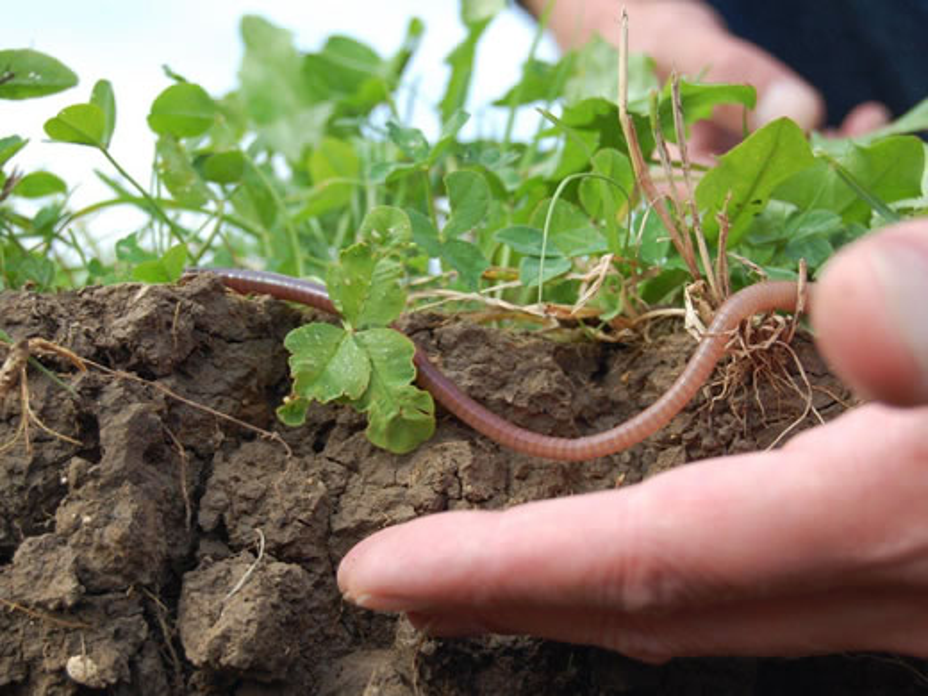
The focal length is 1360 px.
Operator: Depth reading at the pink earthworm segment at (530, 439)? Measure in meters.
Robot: 0.212 m
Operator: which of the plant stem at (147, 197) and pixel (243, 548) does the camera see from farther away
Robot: The plant stem at (147, 197)
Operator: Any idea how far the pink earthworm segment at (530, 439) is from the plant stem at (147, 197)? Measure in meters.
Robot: 0.086 m
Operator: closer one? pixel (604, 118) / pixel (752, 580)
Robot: Pixel (752, 580)
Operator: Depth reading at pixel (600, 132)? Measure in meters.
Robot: 0.251 m
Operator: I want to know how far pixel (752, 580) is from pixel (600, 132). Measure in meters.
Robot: 0.109 m
